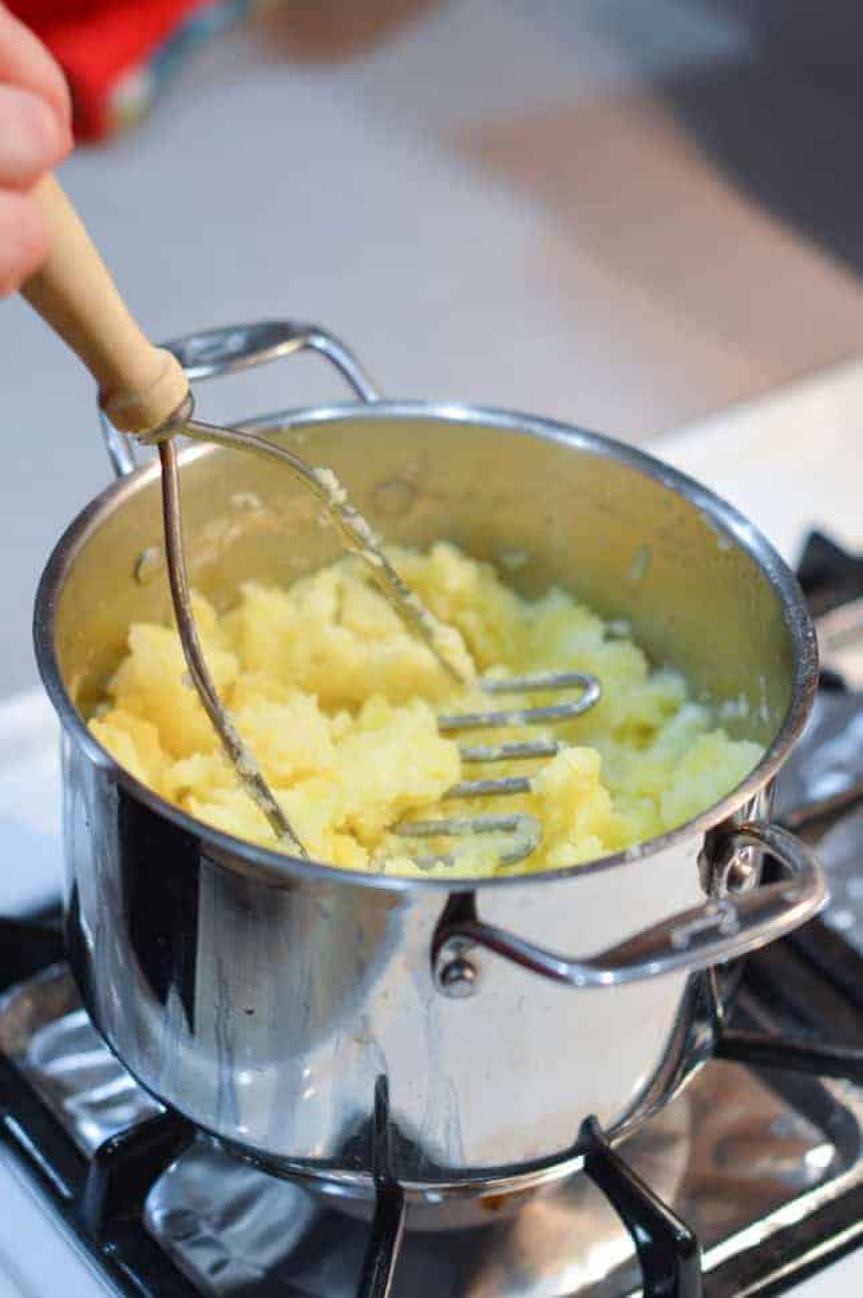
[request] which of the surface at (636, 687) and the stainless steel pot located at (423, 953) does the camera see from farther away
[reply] The surface at (636, 687), it's more distant.
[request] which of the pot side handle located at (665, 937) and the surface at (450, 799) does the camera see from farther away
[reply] The surface at (450, 799), it's more distant.
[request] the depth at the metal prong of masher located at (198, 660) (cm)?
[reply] About 74 cm.
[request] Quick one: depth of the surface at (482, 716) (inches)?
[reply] About 33 in from the camera.
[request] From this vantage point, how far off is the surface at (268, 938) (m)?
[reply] Maybe 0.67 m.
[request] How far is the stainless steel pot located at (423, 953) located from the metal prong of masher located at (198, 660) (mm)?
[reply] Somewhere around 130 mm.
